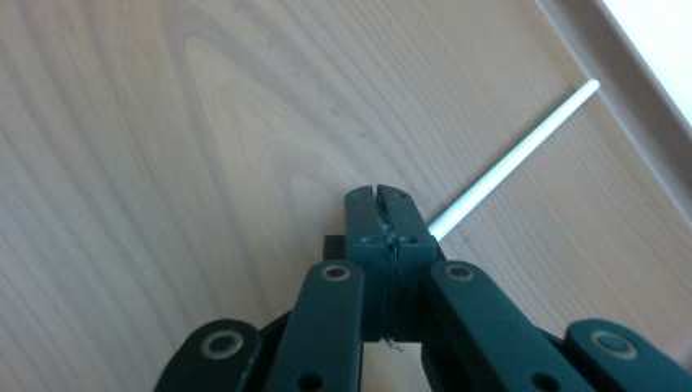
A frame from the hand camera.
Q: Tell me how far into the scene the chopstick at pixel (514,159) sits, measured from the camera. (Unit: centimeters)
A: 12.2 centimeters
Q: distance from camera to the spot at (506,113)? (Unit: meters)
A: 0.123 meters
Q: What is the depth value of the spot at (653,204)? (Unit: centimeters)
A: 12.7 centimeters
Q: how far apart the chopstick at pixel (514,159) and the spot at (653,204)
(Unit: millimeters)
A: 56 millimeters
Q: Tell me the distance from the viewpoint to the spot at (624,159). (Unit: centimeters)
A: 12.8 centimeters
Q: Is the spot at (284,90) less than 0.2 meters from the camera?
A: yes
